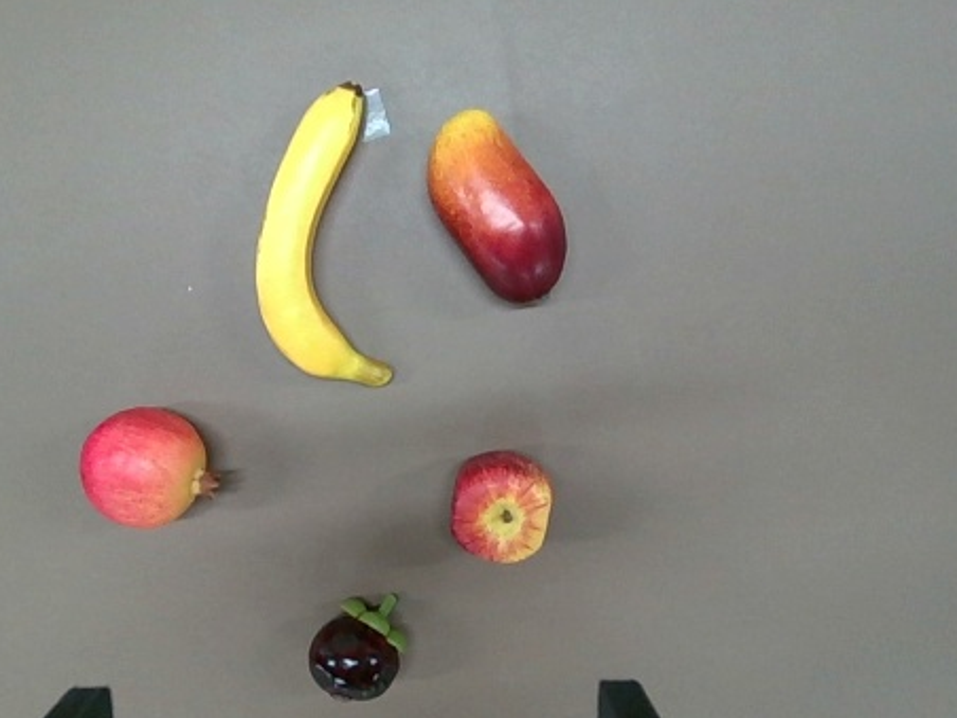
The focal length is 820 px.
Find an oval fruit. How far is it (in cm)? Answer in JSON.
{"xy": [502, 214], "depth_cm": 47.8}
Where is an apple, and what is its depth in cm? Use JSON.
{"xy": [502, 488], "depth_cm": 50.6}
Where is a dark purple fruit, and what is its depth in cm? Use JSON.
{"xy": [356, 649], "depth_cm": 54.1}
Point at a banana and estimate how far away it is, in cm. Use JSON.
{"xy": [310, 339], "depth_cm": 51.8}
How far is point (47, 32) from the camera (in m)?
0.52
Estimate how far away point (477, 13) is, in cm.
51.0
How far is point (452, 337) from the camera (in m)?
0.55
